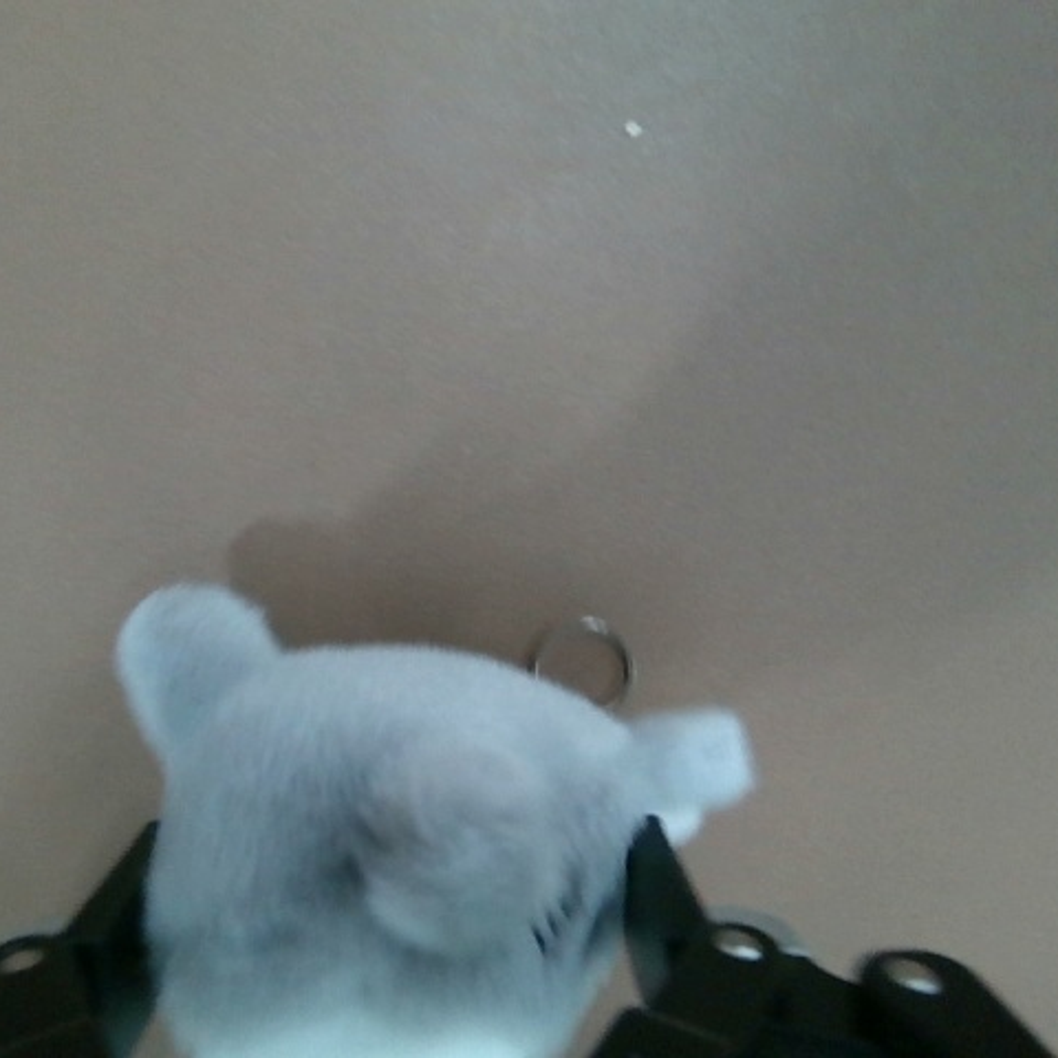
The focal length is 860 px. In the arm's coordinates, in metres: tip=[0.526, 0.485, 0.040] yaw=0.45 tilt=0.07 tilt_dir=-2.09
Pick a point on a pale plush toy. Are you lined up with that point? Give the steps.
Pale plush toy: at (391, 873)
Spot straight below the gripper: (405, 842)
Gap right in the picture ≈ 0.003 m
Gap up in the picture ≈ 0.017 m (as if seen from straight overhead; perspective puts the point's pixel below the landing spot)
Picture right, in the arm's axes = (cos(yaw), sin(yaw)) = (cos(0.45), sin(0.45)) = (0.900, 0.435)
Picture up, in the arm's axes = (-sin(yaw), cos(yaw)) = (-0.435, 0.900)
Move = gap right × picture right + gap up × picture up = 0.003 × (0.900, 0.435) + 0.017 × (-0.435, 0.900) = (-0.005, 0.017) m
Target = tip + move = (0.526, 0.485) + (-0.005, 0.017) = (0.521, 0.502) m
Distance to move = √((-0.005)² + 0.017²) = 0.018 m
Lined up (within 0.02 m)? 0.018 < 0.02, so yes
